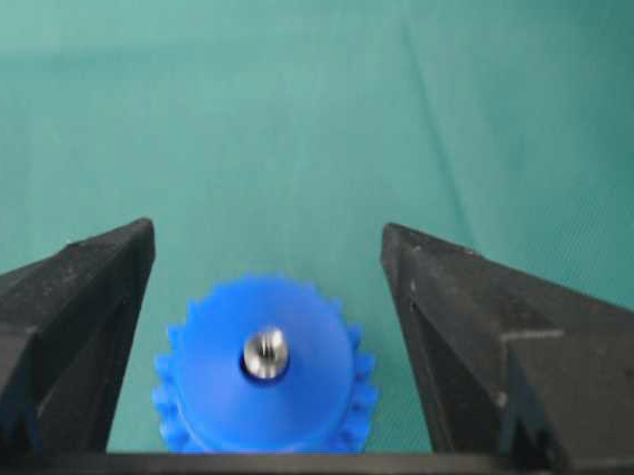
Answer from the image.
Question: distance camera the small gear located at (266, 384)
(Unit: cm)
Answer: 19.3 centimeters.

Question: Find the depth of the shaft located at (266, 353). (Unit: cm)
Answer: 19.4 centimeters.

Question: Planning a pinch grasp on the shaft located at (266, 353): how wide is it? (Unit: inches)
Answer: 0.5 inches.

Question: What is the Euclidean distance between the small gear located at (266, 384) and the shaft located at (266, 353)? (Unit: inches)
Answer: 0.3 inches.

